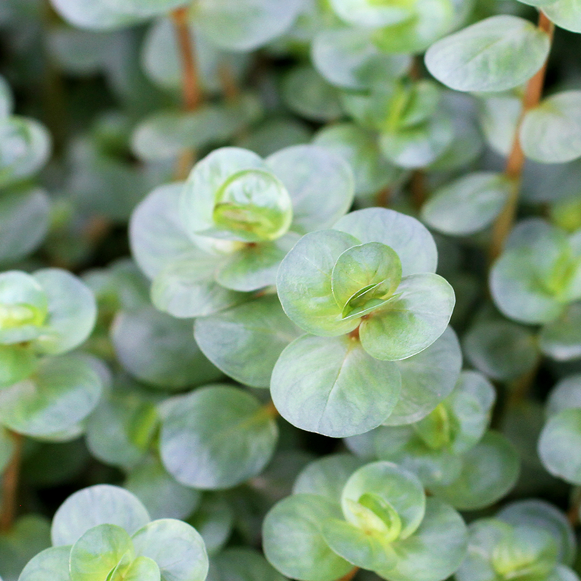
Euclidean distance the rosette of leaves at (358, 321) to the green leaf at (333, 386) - 1 cm
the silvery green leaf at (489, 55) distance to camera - 14 cm
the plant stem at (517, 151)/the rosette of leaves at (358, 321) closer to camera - the rosette of leaves
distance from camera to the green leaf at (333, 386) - 13 cm
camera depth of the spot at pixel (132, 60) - 23 cm
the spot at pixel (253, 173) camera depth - 14 cm
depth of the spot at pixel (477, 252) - 20 cm
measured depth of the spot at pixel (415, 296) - 13 cm
